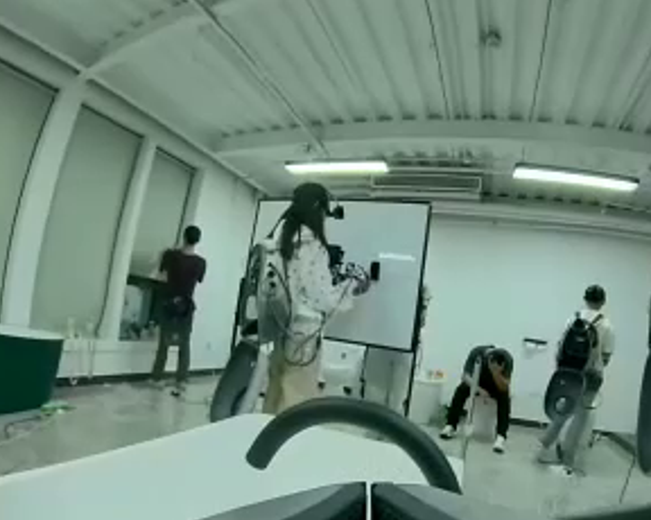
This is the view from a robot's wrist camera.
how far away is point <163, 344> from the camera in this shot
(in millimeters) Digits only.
4260

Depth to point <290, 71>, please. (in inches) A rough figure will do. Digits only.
136

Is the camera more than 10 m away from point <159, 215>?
No

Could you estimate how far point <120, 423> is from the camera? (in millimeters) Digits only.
2712

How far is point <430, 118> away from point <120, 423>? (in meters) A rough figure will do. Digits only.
4.52

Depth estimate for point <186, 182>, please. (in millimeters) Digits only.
5157

